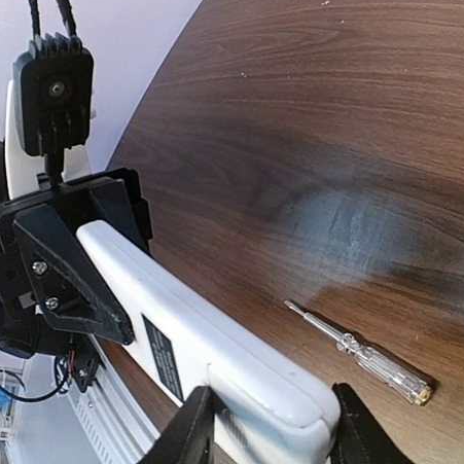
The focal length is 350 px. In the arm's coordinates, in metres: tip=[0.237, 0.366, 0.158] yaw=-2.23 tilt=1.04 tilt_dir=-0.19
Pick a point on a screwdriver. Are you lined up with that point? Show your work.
Screwdriver: at (406, 382)
Going straight down, the gripper lands at: (271, 401)
Gap right in the image: about 0.000 m
Gap up in the image: about -0.002 m
Image right, in the arm's axes = (cos(yaw), sin(yaw)) = (cos(-2.23), sin(-2.23)) = (-0.612, -0.790)
Image up, in the arm's axes = (-sin(yaw), cos(yaw)) = (0.790, -0.612)
Move = gap right * image right + gap up * image up = 0.000 * (-0.612, -0.790) + (-0.002) * (0.790, -0.612) = (-0.002, 0.001) m
New position = tip + move = (0.237, 0.366) + (-0.002, 0.001) = (0.235, 0.367) m
Distance to move = sqrt((-0.002)^2 + 0.001^2) = 0.002 m
Lined up (within 0.02 m)? 0.002 < 0.02, so yes
